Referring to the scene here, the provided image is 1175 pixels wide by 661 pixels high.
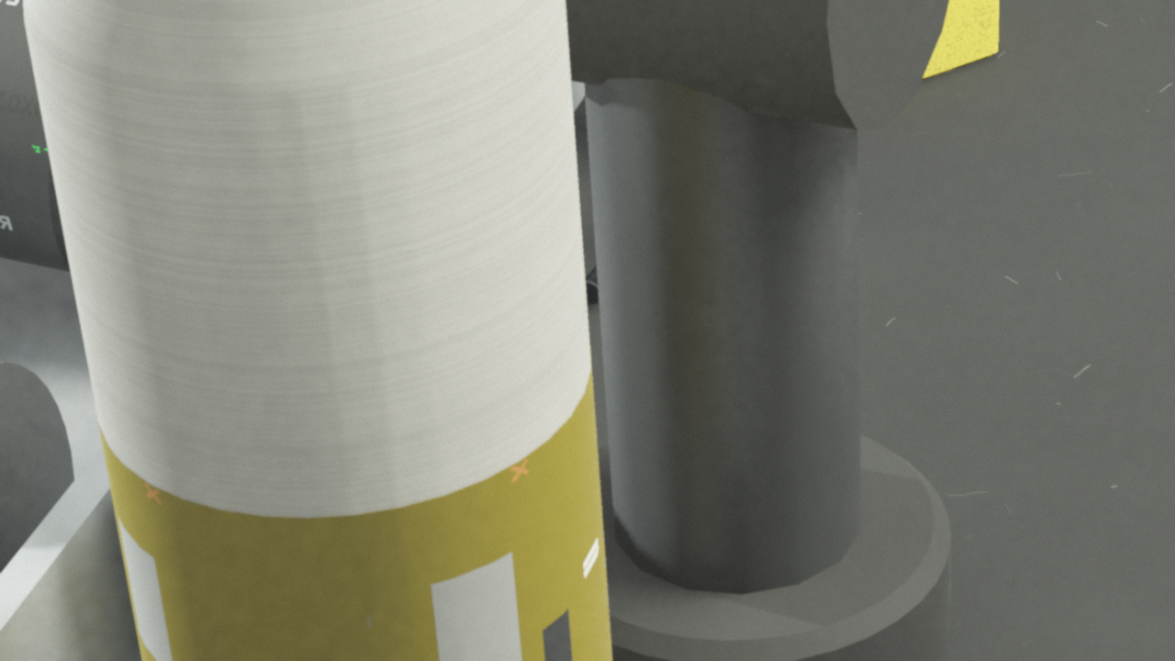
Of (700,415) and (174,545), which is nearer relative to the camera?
(174,545)

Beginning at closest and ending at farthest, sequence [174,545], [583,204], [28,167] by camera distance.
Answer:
[174,545]
[28,167]
[583,204]

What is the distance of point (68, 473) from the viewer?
2.190 ft

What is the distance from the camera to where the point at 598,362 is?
77.4 centimetres

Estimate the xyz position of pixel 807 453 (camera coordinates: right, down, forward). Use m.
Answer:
(0.049, 0.028, 0.605)

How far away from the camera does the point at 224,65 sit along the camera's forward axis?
0.406 m

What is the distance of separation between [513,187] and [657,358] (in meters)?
0.164

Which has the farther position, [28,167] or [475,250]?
[28,167]

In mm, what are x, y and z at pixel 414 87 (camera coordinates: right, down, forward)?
(-26, -37, 412)

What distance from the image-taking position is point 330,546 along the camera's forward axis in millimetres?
449

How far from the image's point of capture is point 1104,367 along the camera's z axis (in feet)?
2.479

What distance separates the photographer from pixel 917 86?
57.4cm

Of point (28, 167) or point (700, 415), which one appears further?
point (28, 167)

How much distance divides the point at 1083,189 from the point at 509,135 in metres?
0.447

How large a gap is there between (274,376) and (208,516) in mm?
33

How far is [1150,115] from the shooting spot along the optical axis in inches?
34.75

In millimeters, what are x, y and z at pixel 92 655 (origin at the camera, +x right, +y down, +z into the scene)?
(-110, 72, 601)

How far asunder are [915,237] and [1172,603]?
192 mm

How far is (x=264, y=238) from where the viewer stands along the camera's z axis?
0.419 metres

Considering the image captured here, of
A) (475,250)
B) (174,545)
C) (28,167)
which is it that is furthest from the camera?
(28,167)

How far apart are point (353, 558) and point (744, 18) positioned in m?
0.143

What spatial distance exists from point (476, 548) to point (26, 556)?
0.159 m

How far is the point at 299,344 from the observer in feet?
1.408
